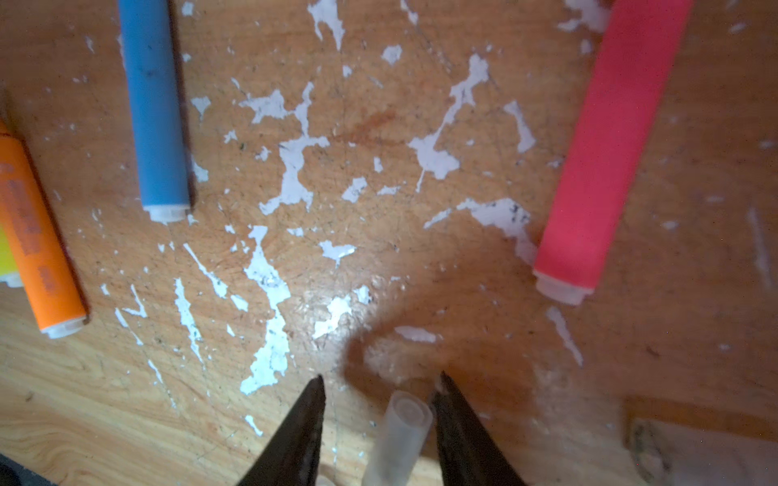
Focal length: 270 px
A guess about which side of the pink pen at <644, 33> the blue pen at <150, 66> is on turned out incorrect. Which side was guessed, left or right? right
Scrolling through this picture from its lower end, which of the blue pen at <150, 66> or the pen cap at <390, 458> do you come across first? the pen cap
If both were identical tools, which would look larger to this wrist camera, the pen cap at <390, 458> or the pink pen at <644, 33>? the pink pen
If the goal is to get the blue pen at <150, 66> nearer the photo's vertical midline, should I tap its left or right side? left
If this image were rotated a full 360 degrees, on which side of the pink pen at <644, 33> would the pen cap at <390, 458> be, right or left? left
